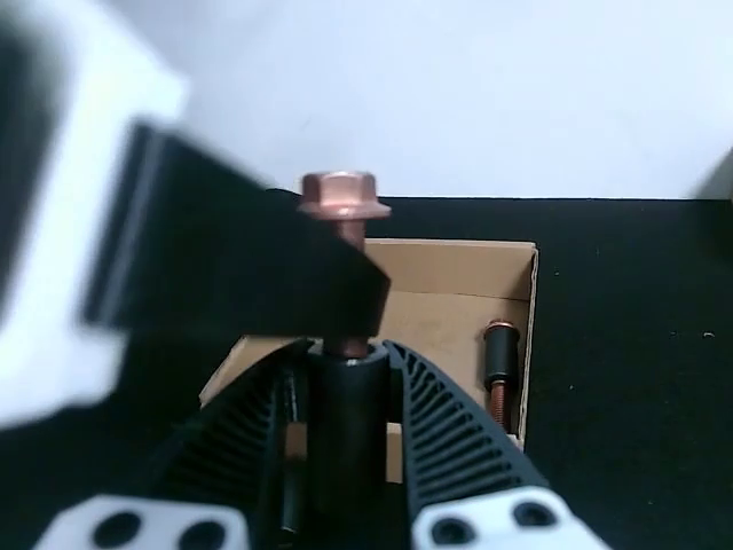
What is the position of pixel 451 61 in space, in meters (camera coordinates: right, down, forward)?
(0.070, -0.156, 0.397)

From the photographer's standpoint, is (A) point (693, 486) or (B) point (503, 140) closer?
(A) point (693, 486)

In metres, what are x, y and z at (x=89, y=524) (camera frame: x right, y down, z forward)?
(-0.037, 0.036, 0.072)

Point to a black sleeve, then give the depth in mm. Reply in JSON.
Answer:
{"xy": [343, 435], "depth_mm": 124}

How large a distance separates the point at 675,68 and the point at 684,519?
11.31 inches

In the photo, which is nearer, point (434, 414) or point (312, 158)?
point (434, 414)

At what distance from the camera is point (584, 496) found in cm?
22.7

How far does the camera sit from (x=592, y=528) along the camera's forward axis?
216 mm

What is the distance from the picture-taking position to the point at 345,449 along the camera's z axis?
0.408 ft

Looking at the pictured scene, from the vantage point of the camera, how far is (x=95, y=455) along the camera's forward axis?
0.984ft

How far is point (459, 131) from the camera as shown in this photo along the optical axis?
1.389ft

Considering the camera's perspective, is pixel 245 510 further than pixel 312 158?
No

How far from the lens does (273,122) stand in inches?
18.72

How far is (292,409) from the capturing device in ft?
0.381

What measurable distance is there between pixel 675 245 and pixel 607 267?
0.050m

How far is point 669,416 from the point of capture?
0.249 metres

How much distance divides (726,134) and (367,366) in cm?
36.8

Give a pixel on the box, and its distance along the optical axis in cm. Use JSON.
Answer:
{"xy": [458, 258], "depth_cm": 32.8}

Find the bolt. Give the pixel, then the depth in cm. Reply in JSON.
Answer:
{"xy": [343, 196], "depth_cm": 11.1}

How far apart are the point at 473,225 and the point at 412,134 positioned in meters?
0.093
